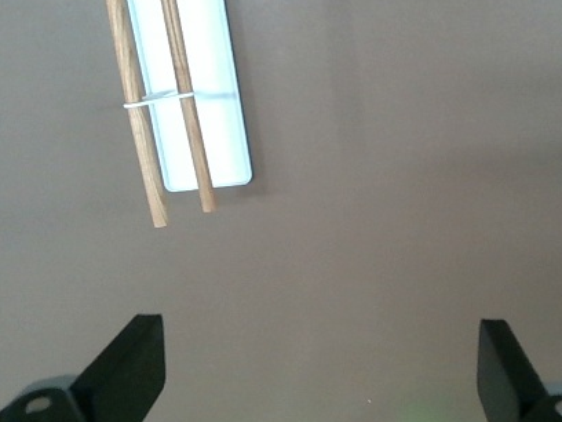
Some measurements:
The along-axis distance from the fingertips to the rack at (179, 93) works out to 361 millimeters.
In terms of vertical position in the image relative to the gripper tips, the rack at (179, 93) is further up.
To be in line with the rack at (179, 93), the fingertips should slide 161 millimeters left.
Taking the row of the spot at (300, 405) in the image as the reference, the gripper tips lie above it.
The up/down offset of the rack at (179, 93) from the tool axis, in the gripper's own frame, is 84 millimeters up.
